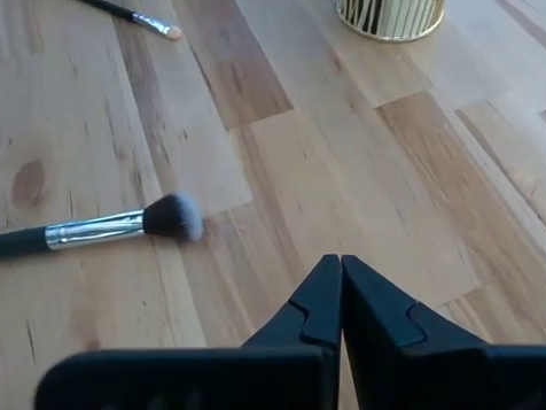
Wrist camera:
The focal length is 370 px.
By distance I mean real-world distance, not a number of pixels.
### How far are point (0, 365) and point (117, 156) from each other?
110 millimetres

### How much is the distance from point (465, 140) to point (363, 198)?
72 millimetres

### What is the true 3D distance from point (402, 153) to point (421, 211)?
37 millimetres

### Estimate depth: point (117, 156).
217 millimetres

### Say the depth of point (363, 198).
191 millimetres

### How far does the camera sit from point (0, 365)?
169 millimetres

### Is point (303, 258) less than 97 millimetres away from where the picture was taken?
no

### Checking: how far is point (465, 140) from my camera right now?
203 millimetres

